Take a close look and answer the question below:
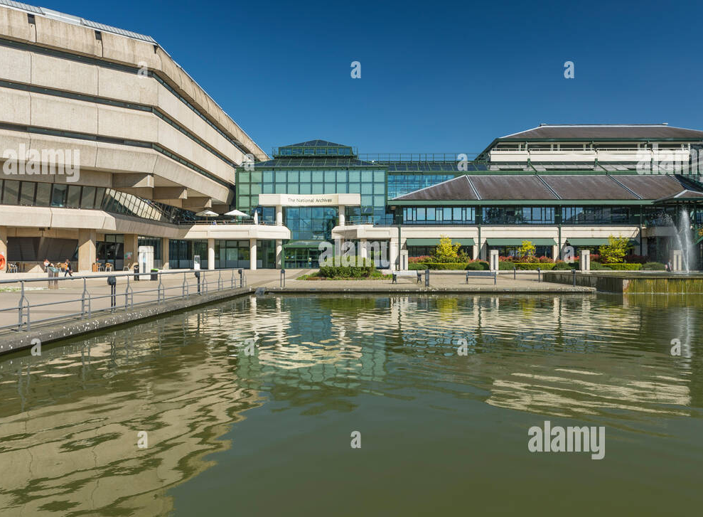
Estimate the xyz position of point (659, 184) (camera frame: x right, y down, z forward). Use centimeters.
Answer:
(3612, -859, 6354)

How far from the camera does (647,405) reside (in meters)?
7.92

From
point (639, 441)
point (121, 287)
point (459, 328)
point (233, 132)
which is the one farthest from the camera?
point (233, 132)

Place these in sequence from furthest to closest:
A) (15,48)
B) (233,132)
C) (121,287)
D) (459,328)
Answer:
(233,132)
(15,48)
(121,287)
(459,328)

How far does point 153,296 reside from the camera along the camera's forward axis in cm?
2699

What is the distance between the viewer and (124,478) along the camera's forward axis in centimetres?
541

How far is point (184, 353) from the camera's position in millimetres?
12699

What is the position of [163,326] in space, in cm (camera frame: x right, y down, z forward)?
(-619, 224, 1781)

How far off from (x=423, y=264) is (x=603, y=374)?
45.6 metres

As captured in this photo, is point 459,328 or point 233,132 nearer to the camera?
point 459,328

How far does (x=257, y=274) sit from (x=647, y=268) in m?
37.5

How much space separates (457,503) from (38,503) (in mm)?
3816

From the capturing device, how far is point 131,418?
24.6ft

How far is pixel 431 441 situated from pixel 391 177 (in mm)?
63048

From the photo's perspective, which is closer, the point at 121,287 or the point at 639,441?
the point at 639,441

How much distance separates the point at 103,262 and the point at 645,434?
59.3 metres

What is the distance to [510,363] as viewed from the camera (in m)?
11.2

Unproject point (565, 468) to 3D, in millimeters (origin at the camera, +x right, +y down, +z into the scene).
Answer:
(2256, 2219, 5564)

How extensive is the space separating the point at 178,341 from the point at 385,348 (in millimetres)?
5662

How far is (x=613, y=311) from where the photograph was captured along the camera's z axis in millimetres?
21297

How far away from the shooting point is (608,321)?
18166 millimetres

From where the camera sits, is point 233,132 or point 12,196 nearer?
point 12,196

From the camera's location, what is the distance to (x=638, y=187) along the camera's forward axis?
6314 cm
